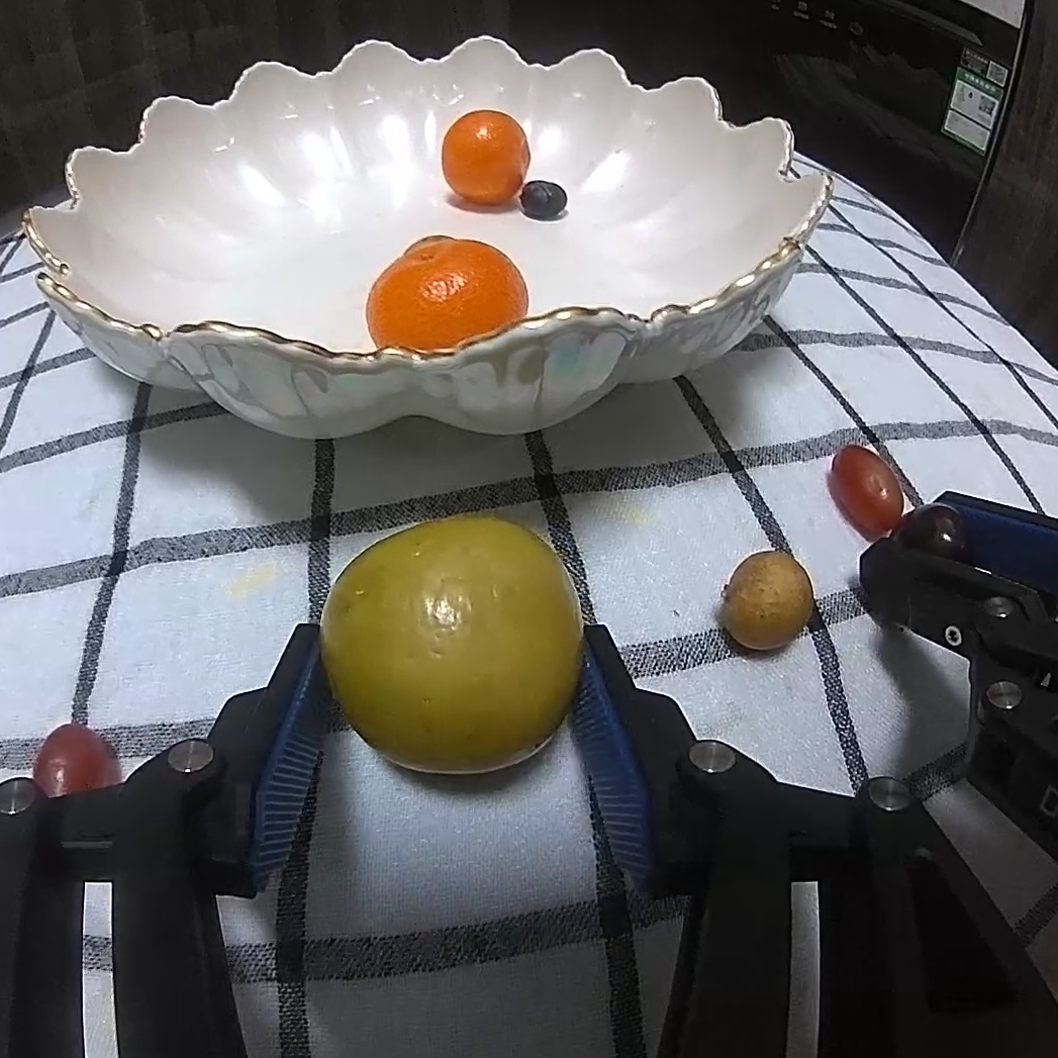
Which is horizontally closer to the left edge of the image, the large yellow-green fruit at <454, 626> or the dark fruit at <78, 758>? the dark fruit
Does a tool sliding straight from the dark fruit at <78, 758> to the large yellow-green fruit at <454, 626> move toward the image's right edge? yes
